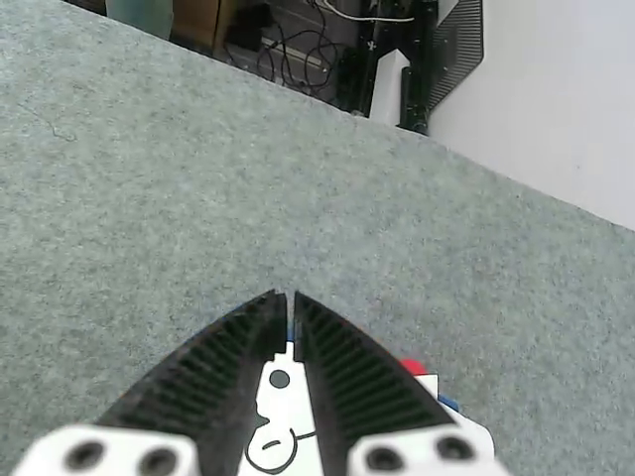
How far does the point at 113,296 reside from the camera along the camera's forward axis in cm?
29.8

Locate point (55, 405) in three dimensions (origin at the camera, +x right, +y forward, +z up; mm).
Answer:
(-153, 270, -102)

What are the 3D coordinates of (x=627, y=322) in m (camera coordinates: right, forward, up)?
(0.283, 0.405, -0.079)

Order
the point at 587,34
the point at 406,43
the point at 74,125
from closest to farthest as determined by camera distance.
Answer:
1. the point at 74,125
2. the point at 587,34
3. the point at 406,43

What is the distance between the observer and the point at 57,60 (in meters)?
0.339

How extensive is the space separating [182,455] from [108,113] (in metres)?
0.320

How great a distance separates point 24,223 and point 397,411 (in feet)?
0.975

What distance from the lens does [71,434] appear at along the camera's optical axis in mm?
74

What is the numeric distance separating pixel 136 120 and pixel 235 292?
0.494 feet

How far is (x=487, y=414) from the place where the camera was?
34.1cm

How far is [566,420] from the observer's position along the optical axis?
356mm

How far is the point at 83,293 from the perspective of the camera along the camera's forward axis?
0.963 feet

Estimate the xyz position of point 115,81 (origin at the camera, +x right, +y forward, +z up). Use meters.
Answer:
(-0.150, 0.346, 0.117)

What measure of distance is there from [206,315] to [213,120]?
0.507 feet

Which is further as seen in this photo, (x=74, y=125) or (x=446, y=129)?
(x=446, y=129)

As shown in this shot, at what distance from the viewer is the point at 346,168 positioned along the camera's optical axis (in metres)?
0.378

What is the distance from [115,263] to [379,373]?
255 mm

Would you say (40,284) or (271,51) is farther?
(271,51)

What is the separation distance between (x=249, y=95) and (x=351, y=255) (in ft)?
0.516

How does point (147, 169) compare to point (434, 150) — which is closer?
point (147, 169)

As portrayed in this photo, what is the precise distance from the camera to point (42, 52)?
339mm

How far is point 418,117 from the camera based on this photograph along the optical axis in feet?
3.503

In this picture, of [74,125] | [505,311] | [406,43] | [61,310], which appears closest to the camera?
[61,310]
